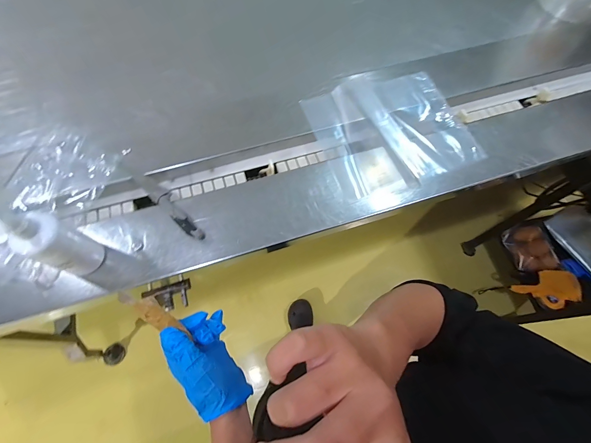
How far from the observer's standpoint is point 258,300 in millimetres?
1529

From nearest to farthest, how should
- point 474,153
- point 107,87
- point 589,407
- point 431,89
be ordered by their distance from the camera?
point 589,407, point 474,153, point 431,89, point 107,87

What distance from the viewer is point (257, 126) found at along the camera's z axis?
4.072ft

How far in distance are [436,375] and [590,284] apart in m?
1.284

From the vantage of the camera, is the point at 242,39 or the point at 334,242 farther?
the point at 334,242

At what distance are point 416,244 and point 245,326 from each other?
3.236ft

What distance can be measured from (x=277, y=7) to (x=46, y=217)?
1034mm

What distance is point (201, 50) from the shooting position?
1.114 metres

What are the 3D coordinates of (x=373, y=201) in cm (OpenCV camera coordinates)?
(17.0, -4.4, 63.9)

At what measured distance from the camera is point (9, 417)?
126.8 centimetres

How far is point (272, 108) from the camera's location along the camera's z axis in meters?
1.230

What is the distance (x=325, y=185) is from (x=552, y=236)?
124.8 cm

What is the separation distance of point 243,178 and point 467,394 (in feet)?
1.873

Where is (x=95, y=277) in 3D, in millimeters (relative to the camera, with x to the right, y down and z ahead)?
(-392, 110, 576)

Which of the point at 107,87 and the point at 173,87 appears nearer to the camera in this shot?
the point at 107,87

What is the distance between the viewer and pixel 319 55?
3.744 ft

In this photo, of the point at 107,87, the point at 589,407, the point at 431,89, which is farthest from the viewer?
the point at 107,87

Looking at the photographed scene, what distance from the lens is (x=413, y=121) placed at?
0.704 meters

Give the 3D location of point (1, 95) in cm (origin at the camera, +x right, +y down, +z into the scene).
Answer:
(-79.3, -34.1, 79.3)

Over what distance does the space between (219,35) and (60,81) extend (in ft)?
1.809

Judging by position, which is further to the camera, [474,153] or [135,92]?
[135,92]

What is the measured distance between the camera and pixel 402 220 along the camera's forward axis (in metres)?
1.524

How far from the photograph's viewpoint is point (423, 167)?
643 mm
